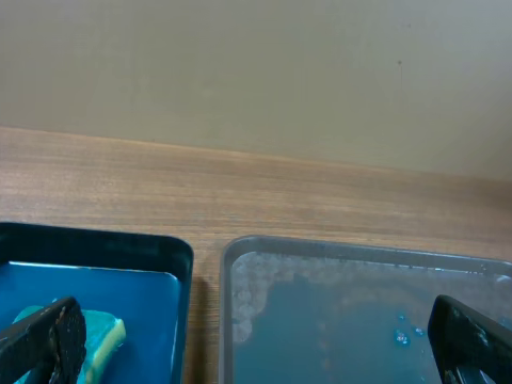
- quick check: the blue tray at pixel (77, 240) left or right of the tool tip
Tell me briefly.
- Hmm, left.
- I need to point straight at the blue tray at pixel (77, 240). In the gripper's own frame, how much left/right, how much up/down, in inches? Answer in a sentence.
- The sideways and vertical offset from the gripper's axis to the blue tray at pixel (77, 240) is 6.3 inches left and 4.0 inches down.
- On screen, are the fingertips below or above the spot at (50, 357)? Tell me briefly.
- The fingertips appear above the spot at (50, 357) in the photo.
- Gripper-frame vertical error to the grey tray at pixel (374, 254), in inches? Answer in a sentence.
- In the end effector's frame, the vertical correction needed to align with the grey tray at pixel (374, 254) is 6.8 inches down.
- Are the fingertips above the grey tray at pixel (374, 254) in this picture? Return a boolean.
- False.
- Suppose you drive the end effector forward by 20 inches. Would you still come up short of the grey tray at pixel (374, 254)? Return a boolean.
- False
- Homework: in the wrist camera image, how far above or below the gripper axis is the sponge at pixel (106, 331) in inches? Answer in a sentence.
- Go 4.7 inches down.
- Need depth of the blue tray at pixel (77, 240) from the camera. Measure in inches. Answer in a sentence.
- The camera is 12.1 inches from the blue tray at pixel (77, 240).
